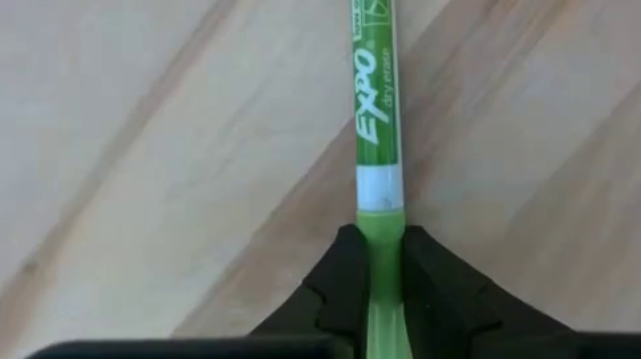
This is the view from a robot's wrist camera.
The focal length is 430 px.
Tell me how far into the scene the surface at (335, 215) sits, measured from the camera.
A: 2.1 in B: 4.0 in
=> B
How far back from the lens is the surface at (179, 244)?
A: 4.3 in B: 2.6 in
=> A
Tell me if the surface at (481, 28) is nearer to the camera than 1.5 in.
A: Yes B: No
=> B
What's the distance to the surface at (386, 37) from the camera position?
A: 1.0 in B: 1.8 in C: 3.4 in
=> C
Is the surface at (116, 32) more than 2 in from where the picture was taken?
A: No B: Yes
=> B
